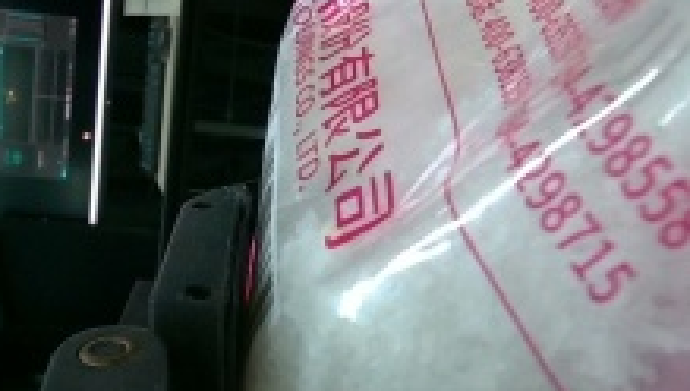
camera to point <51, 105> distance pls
about 1596 mm
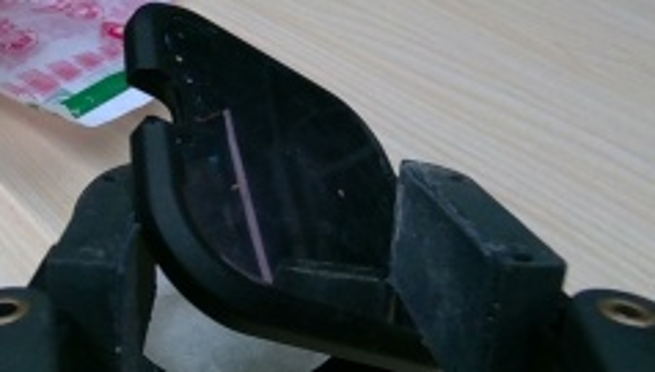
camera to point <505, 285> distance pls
about 76 mm
